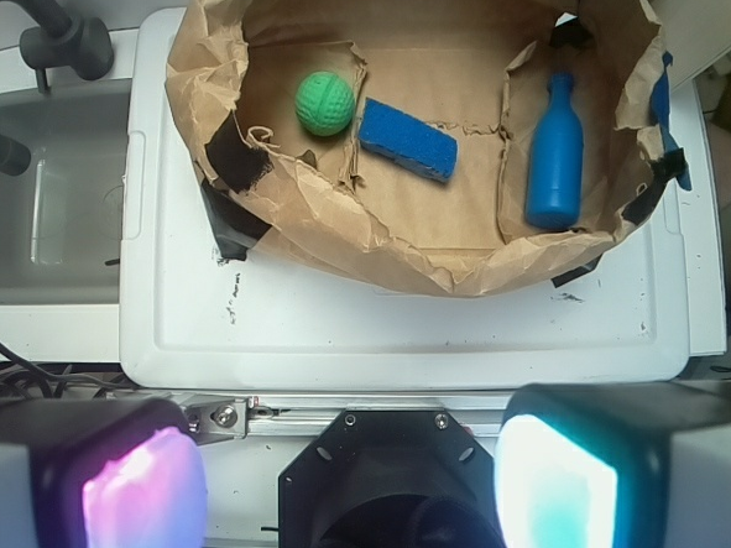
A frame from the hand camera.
How far is the spot at (34, 38) from where the picture was taken? Use a full sentence.
From where the picture was taken, the spot at (34, 38) is about 265mm away.
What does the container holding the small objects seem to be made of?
It seems to be made of crumpled brown paper.
Give an estimate of the distance between the spot at (34, 38) and the sink at (34, 212). Use a full sentence.
From the spot at (34, 38) to the sink at (34, 212) it is 135mm.
Any idea how far the green ball at (325, 103) is from the spot at (62, 12)? Use a full sentence.
The distance separating the green ball at (325, 103) and the spot at (62, 12) is roughly 213mm.
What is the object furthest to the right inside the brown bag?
A blue bottle
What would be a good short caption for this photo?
Colorful objects in an open paper bag
